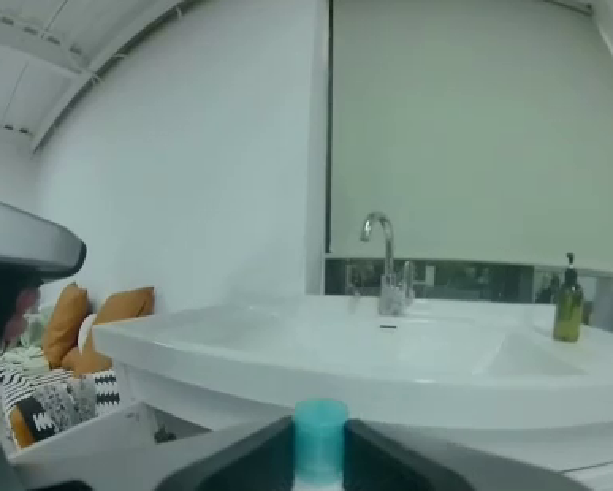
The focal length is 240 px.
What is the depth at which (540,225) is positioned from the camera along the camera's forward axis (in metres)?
0.634

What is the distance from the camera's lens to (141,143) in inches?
44.90

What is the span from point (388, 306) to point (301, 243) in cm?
32.8

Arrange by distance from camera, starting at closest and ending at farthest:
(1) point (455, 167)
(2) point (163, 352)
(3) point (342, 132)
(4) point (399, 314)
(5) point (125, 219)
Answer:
(2) point (163, 352) < (4) point (399, 314) < (1) point (455, 167) < (3) point (342, 132) < (5) point (125, 219)

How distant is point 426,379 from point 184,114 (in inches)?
51.66

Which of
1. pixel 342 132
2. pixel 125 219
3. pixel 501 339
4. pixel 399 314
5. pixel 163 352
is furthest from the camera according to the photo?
pixel 125 219

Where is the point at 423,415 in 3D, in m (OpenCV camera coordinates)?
(0.101, 0.143, 0.156)

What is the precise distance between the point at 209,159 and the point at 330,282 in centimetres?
68.7

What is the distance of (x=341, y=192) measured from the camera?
0.907m

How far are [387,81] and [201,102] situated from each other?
2.571 ft

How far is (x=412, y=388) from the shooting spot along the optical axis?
164 millimetres

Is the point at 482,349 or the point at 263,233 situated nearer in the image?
the point at 482,349

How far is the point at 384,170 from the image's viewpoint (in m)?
0.860

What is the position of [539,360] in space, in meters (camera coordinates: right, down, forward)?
(0.410, 0.179, 0.273)

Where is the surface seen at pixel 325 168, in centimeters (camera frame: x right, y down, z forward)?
(7.1, -30.2, 93.9)

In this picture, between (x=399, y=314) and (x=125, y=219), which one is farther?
(x=125, y=219)

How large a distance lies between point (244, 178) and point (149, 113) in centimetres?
86.0

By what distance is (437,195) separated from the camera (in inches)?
30.72

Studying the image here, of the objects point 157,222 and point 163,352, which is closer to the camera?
point 163,352

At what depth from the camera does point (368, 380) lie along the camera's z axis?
0.178 meters

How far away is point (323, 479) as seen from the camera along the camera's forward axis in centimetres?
7.5

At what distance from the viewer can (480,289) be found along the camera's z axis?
35.07 inches

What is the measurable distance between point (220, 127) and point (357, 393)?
1039mm
